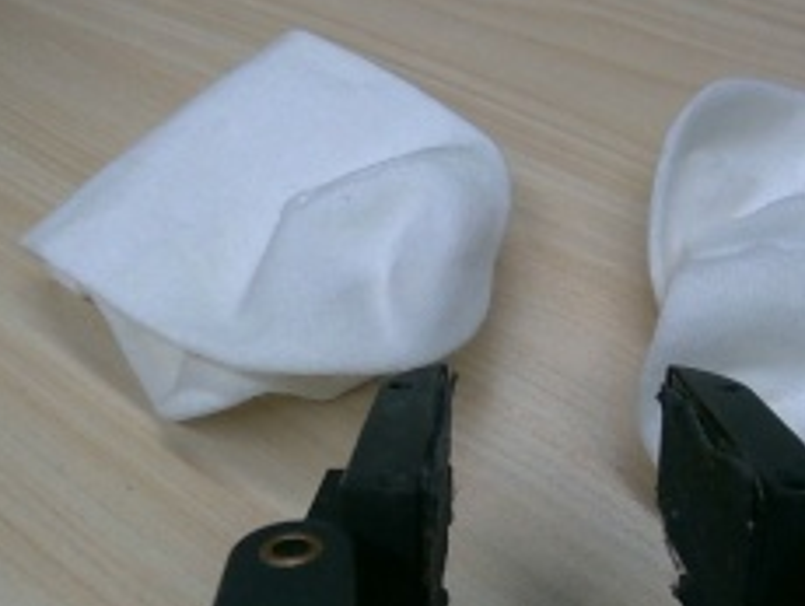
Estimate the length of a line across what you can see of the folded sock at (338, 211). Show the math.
Physical size ≈ 8.6 cm
Edges: (136, 373), (459, 116)
Size in pixels = √((459 - 136)² + (373 - 116)²) = 413 px
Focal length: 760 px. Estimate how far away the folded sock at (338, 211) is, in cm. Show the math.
Distance = focal length × physical size / size in pixels = 760 × 8.6 / 413 = 15.8 cm
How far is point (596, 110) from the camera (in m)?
0.19
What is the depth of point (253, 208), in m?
0.16
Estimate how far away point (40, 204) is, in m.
0.18
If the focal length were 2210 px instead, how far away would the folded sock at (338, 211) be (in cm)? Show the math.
Distance = focal length × physical size / size in pixels = 2210 × 8.6 / 413 = 46.0 cm
